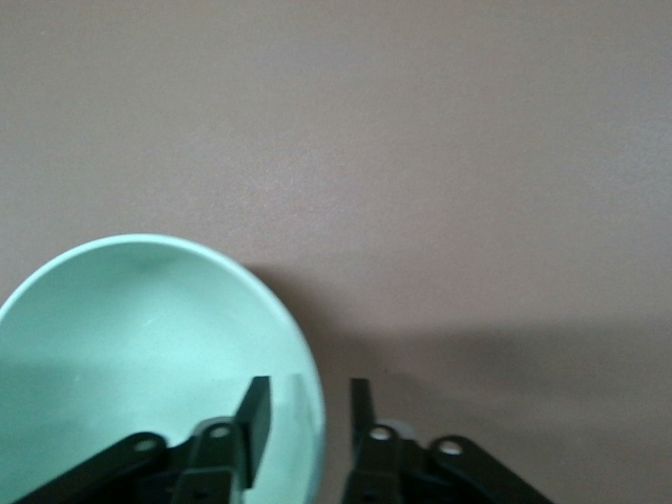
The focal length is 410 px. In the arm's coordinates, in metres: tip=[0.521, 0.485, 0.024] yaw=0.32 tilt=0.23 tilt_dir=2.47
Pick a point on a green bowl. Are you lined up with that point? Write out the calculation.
Green bowl: pixel (137, 333)
Spot straight below the gripper: (311, 401)
Gap right in the image ≈ -0.086 m
Gap up in the image ≈ 0.025 m
Image right, in the arm's axes = (cos(yaw), sin(yaw)) = (cos(0.32), sin(0.32)) = (0.949, 0.315)
Image up, in the arm's axes = (-sin(yaw), cos(yaw)) = (-0.315, 0.949)
Move = gap right * image right + gap up * image up = -0.086 * (0.949, 0.315) + 0.025 * (-0.315, 0.949) = (-0.089, -0.003) m
New position = tip + move = (0.521, 0.485) + (-0.089, -0.003) = (0.432, 0.482) m
Distance to move = sqrt((-0.089)^2 + (-0.003)^2) = 0.089 m
Lined up (within 0.02 m)? 0.089 >= 0.02, so no
